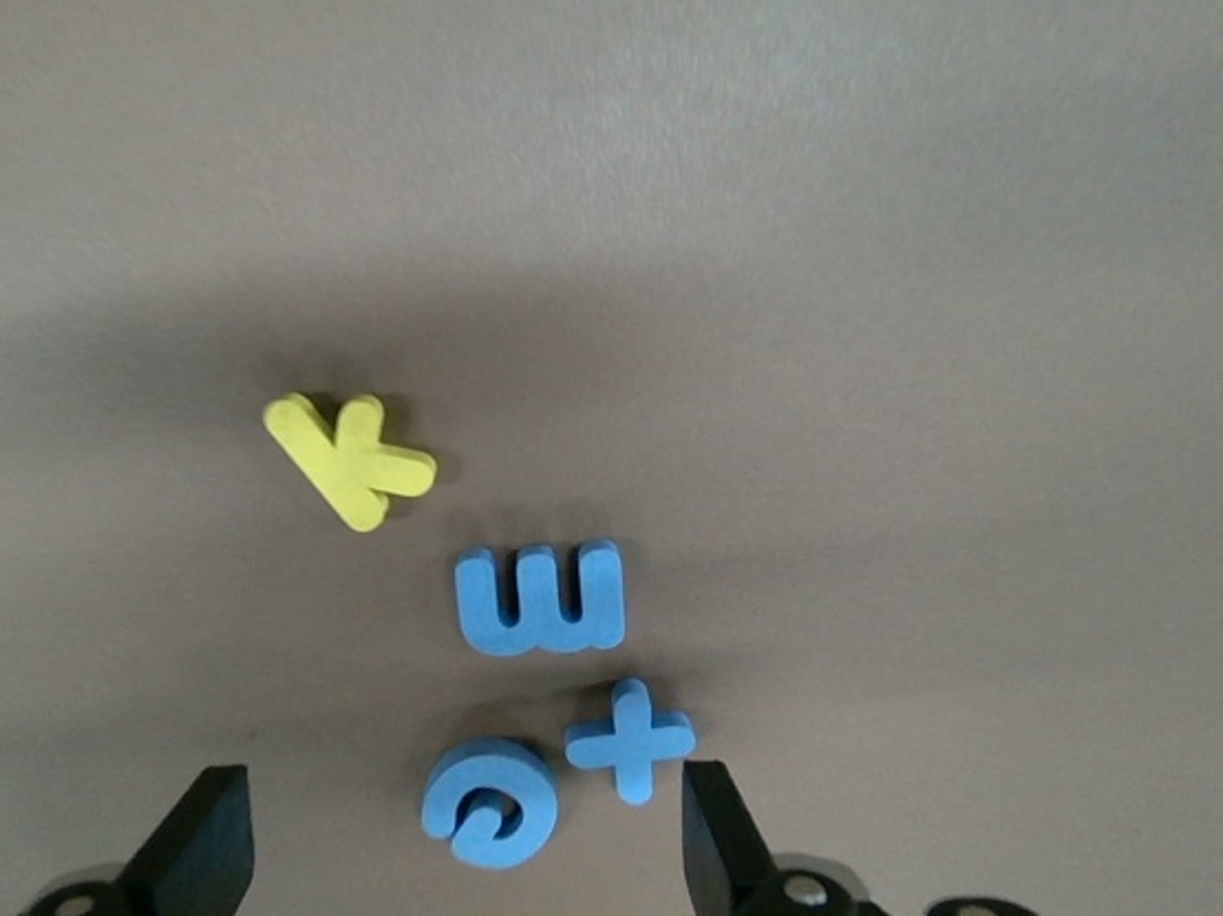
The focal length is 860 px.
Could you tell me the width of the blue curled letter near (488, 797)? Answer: 0.03 m
